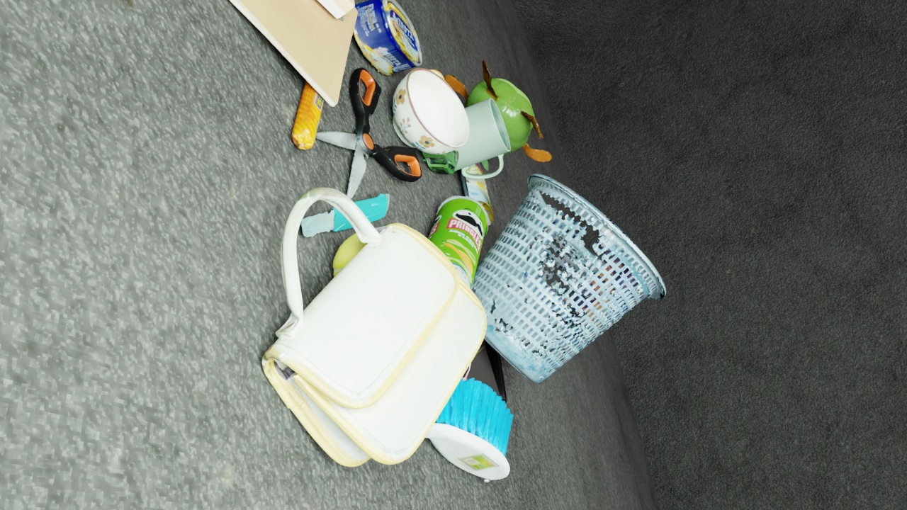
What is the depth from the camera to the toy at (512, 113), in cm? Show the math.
Opposite edges: (454, 76), (533, 160)
Physical size across the line of sight ~ 19.4 cm
Size in pixels = sqrt((533 - 454)**2 + (160 - 76)**2) = 115 px
Focal length ~ 650 px
Depth = focal length * physical size / size in pixels = 650 * 19.4 / 115 = 109.7 cm
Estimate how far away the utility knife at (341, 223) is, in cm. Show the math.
Opposite edges: (301, 230), (389, 202)
Physical size across the line of sight ~ 8.7 cm
Size in pixels = sqrt((389 - 301)**2 + (230 - 202)**2) = 92 px
Depth = focal length * physical size / size in pixels = 650 * 8.7 / 92 = 61.5 cm
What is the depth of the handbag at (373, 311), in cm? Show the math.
Opposite edges: (426, 237), (308, 434)
Physical size across the line of sight ~ 16.6 cm
Size in pixels = sqrt((426 - 308)**2 + (434 - 237)**2) = 230 px
Depth = focal length * physical size / size in pixels = 650 * 16.6 / 230 = 46.9 cm
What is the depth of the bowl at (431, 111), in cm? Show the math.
Opposite edges: (431, 69), (431, 154)
Physical size across the line of sight ~ 11.0 cm
Size in pixels = 154 - 69 = 85 px
Depth = focal length * physical size / size in pixels = 650 * 11.0 / 85 = 84.1 cm
